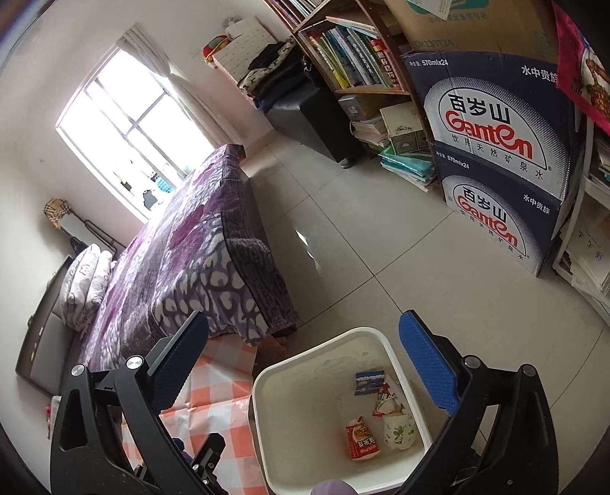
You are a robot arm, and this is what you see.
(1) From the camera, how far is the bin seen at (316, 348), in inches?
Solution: 12.4 in
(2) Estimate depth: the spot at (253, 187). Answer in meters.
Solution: 1.631 m
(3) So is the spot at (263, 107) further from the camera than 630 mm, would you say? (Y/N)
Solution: Y
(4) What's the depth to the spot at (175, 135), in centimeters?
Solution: 198.8 cm
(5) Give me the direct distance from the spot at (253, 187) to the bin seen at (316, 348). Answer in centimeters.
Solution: 149.2 cm
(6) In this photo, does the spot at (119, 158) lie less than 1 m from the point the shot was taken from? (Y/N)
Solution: N
